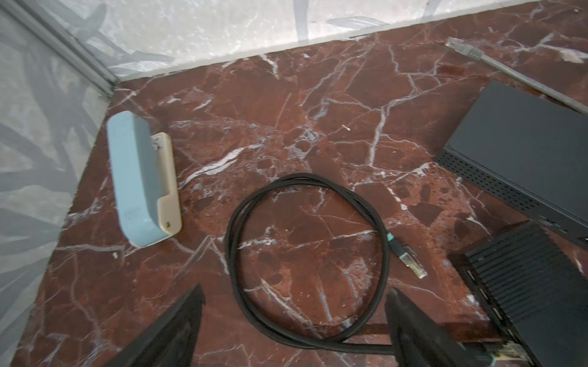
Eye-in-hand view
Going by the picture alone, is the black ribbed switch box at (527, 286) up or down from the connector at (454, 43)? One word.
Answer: down
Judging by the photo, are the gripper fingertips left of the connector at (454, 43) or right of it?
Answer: left
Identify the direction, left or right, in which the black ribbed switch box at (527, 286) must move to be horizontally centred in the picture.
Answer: left
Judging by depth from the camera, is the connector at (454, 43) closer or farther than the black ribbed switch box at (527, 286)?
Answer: farther
